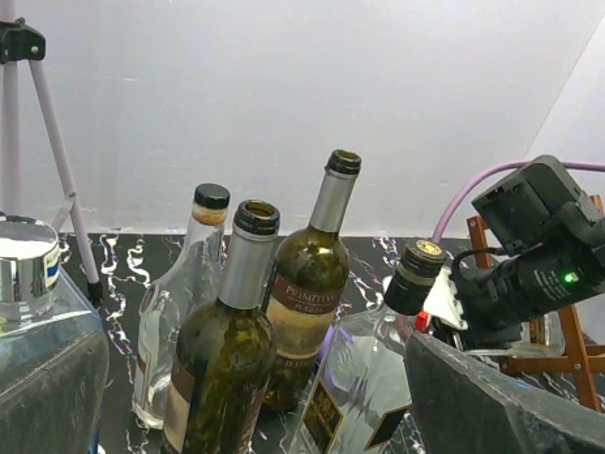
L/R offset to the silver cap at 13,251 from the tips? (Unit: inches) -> Left: 3.8 in.
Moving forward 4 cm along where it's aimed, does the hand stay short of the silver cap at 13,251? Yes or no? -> Yes.
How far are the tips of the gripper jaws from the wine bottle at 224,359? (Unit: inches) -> Approx. 8.2 in.
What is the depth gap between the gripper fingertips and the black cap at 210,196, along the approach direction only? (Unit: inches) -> Approx. 9.0 in.
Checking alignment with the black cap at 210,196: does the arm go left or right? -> Left.
